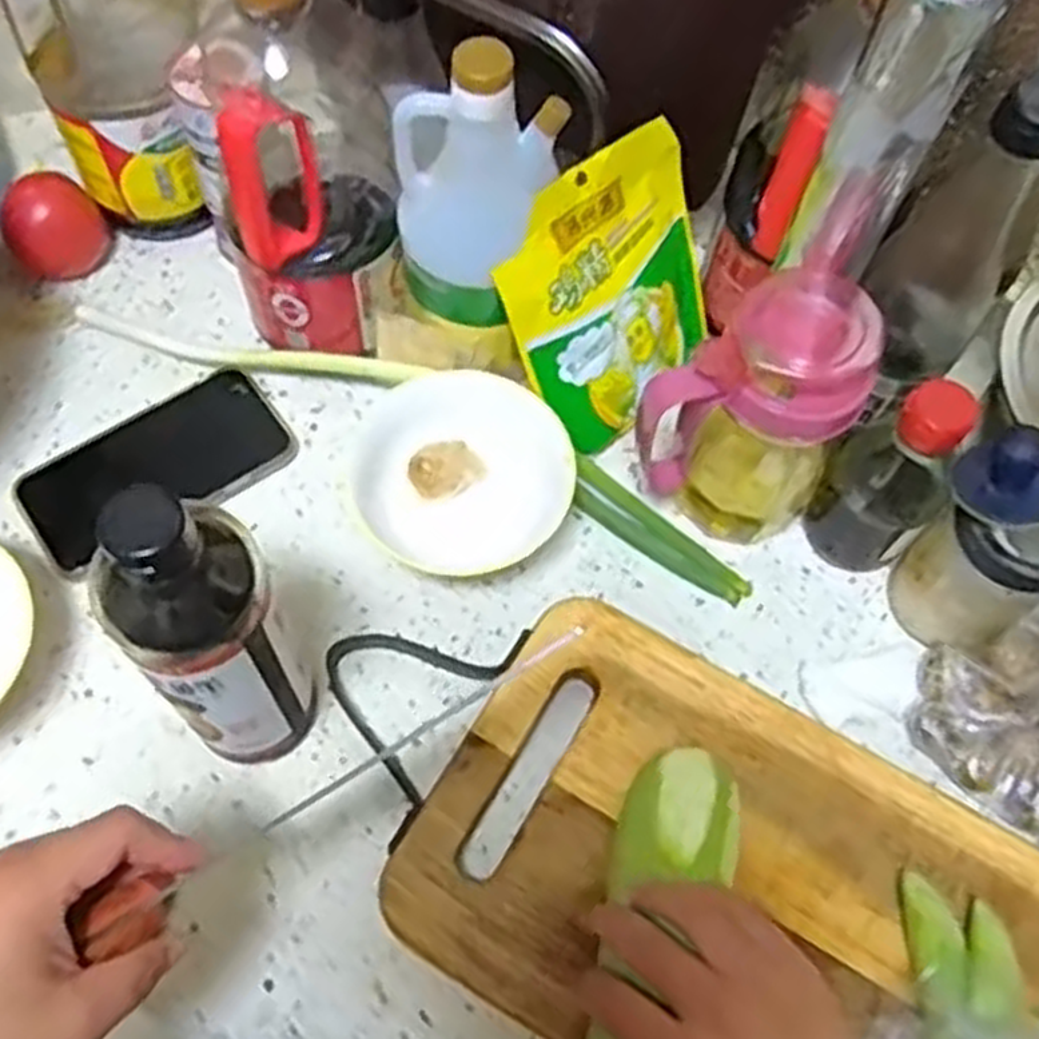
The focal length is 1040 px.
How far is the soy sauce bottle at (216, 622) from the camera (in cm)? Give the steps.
Edge pixels: (104, 503), (309, 731)
True size ≈ 13.0 cm
Size in pixels = √((309 − 104)² + (731 − 503)²) = 307 px
Depth = focal length × true size / size in pixels = 1040 × 13.0 / 307 = 44.0 cm
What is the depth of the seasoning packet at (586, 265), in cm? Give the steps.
Edge pixels: (601, 148), (601, 452)
True size ≈ 17.1 cm
Size in pixels = 452 − 148 = 304 px
Depth = focal length × true size / size in pixels = 1040 × 17.1 / 304 = 58.5 cm
